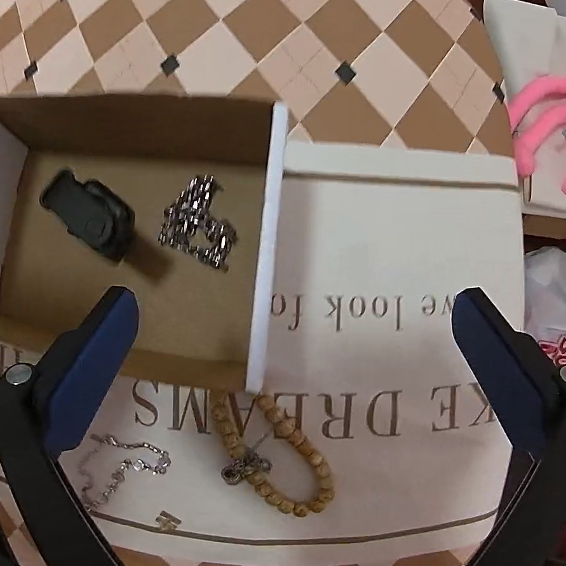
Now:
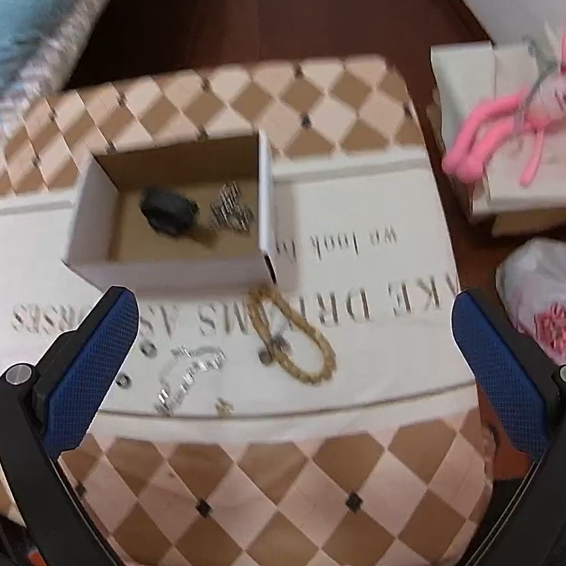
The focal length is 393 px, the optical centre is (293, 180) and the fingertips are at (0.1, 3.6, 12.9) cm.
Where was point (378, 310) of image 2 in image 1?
[410, 422]
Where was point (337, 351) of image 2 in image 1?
[338, 475]
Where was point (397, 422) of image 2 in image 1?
[397, 554]
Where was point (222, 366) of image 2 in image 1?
[165, 470]
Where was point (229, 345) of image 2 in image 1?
[177, 445]
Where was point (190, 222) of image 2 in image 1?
[126, 238]
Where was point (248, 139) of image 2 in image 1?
[253, 105]
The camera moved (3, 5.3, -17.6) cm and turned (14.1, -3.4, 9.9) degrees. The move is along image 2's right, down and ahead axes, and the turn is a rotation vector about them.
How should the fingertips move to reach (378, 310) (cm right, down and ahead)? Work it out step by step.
In image 1: (410, 422)
Lens distortion: too large to triangulate
Estimated depth: about 31.9 cm
Right of the camera: about 7.3 cm
Down from the camera: about 11.2 cm
From the fingertips = (right, down, depth) - fingertips = (7.3, 11.2, 31.9) - (0.1, 3.6, 12.9) = (7.2, 7.6, 19.0) cm
Between the fingers? no
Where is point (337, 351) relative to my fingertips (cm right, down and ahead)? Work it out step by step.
In image 1: (338, 475)
Lens distortion: too large to triangulate
Estimated depth: about 30.2 cm
Right of the camera: about 3.6 cm
Down from the camera: about 14.2 cm
From the fingertips = (right, down, depth) - fingertips = (3.6, 14.2, 30.2) - (0.1, 3.6, 12.9) = (3.5, 10.6, 17.3) cm
Between the fingers? no
